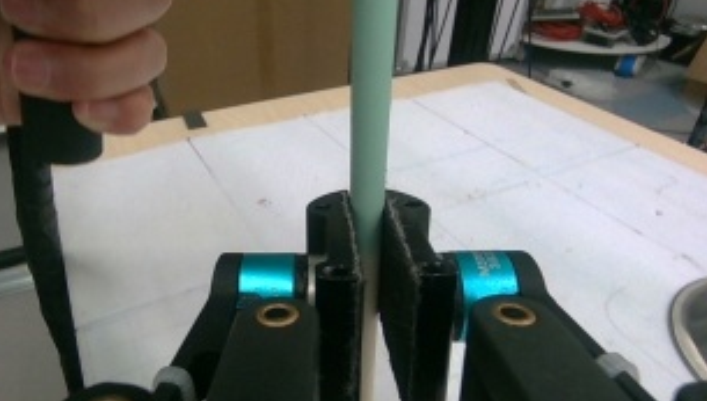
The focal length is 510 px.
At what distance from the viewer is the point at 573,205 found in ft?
1.343

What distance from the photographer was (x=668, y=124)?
7.405 ft

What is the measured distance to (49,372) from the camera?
3.070 feet

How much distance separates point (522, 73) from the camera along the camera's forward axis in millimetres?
2682

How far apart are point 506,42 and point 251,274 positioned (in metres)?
2.780

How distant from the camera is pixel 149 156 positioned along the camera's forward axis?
17.20 inches

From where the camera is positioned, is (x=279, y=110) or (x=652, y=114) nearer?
(x=279, y=110)

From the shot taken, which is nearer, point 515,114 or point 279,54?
point 515,114

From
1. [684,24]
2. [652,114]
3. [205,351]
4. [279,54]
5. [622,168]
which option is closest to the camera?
[205,351]

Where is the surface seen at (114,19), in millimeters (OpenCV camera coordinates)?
(-74, -56, 150)

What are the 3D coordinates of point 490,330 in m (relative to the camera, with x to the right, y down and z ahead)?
(0.018, 0.017, 0.067)

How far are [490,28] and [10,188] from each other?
1.517 m

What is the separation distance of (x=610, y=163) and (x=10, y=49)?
0.467 m

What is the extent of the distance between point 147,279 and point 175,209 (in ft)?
0.252

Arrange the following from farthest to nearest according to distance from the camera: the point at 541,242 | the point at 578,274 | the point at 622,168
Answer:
the point at 622,168, the point at 541,242, the point at 578,274

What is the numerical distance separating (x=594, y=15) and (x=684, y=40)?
0.595 m

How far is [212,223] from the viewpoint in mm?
358

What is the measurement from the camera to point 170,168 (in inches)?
16.65

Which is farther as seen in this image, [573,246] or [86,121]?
[573,246]

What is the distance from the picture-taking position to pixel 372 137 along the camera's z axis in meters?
0.094

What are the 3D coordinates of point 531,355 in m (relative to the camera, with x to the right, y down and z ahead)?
(0.021, 0.019, 0.062)

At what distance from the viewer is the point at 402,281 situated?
0.087m

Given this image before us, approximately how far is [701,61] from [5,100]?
284.1 cm
